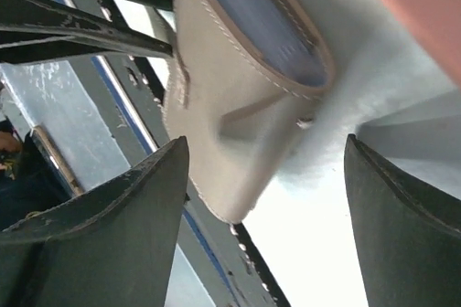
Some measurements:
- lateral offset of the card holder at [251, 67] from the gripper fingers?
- left: 0.4 centimeters
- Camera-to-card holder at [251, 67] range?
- 12.1 centimeters
